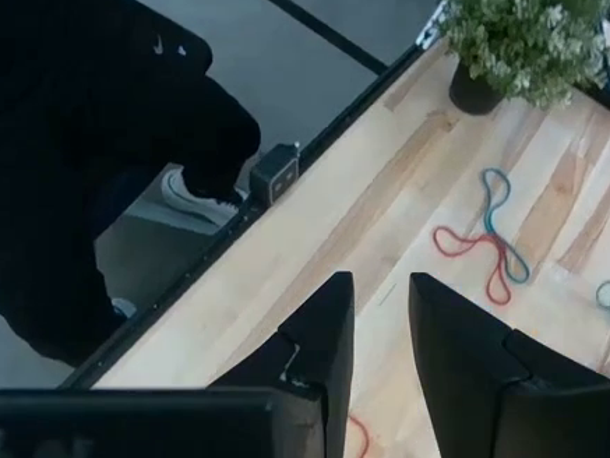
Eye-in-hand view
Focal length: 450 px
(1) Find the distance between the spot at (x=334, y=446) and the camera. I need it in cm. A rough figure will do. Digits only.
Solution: 7
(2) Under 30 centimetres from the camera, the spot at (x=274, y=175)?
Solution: no
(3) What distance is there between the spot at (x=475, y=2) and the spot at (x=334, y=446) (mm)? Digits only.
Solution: 475
